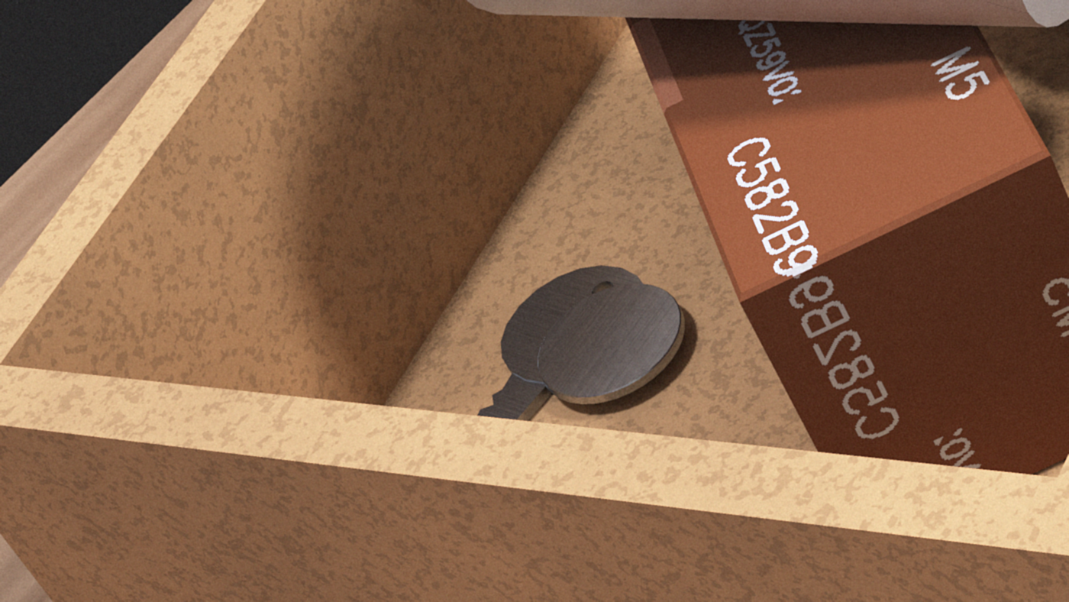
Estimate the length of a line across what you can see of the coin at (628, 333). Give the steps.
True span ≈ 2.6 cm
Endpoints: (543, 382), (678, 305)
Apparent span = sqrt((678 - 543)^2 + (382 - 305)^2) = 155 px
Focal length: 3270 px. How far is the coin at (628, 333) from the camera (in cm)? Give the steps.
Distance = focal length * true span / apparent span = 3270 * 2.6 / 155 = 54.9 cm
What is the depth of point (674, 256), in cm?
56.1
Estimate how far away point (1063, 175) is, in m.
0.534
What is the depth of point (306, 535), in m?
0.461
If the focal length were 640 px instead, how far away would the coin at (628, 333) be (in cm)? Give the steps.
Distance = focal length * true span / apparent span = 640 * 2.6 / 155 = 10.7 cm
